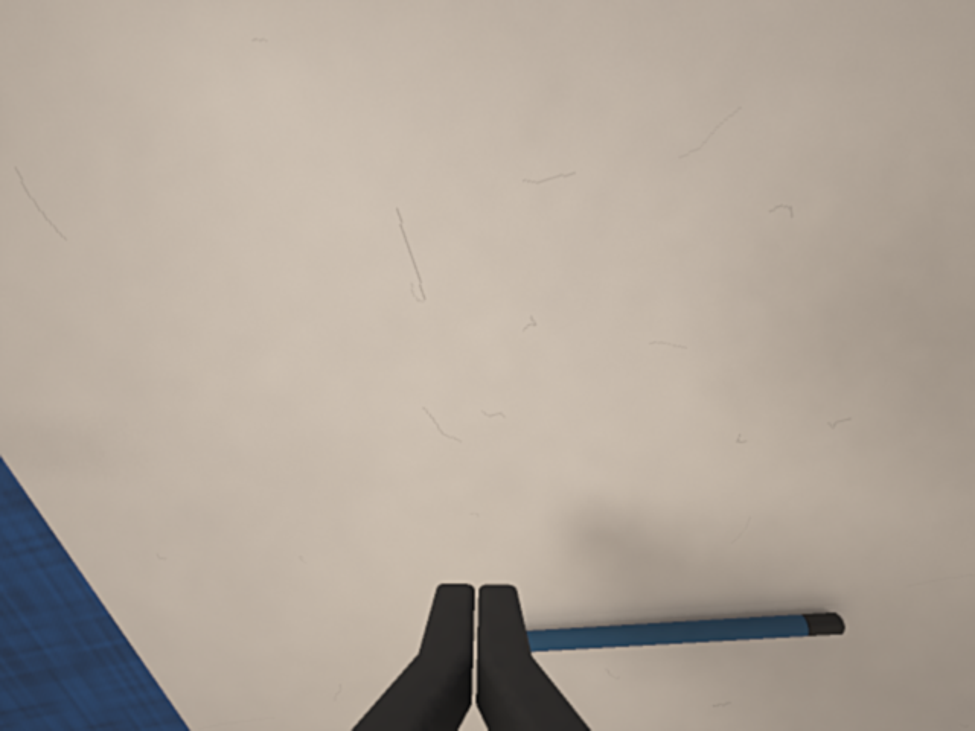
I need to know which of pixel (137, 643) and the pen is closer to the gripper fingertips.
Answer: The pen.
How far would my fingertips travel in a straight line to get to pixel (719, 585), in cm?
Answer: Around 11.9 centimetres.
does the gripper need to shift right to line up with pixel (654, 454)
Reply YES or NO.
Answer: YES.
